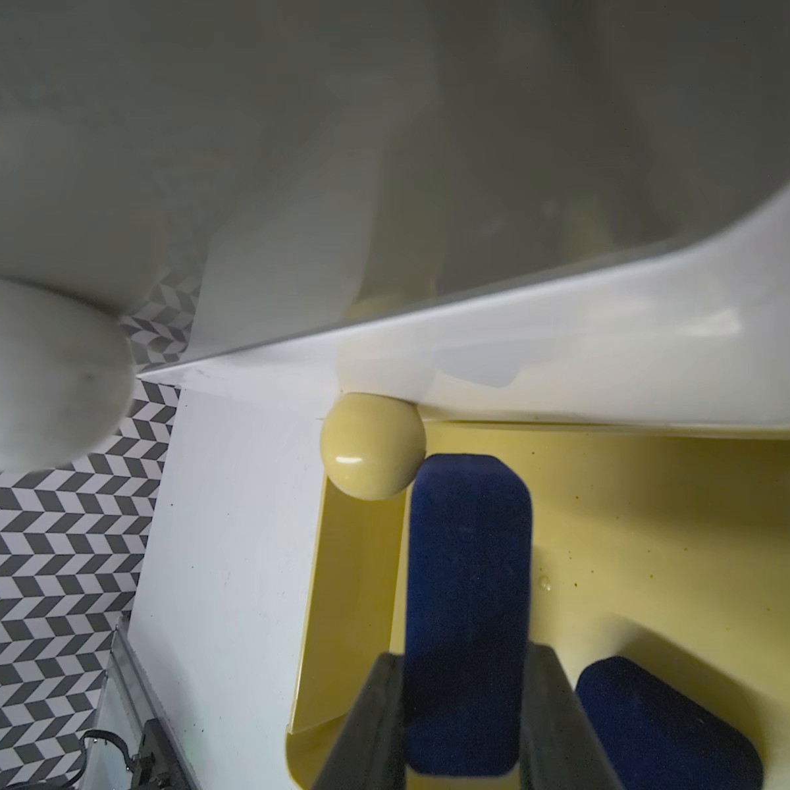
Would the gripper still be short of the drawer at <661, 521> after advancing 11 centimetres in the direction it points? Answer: no
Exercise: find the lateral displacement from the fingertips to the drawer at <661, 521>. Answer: right 8.1 centimetres
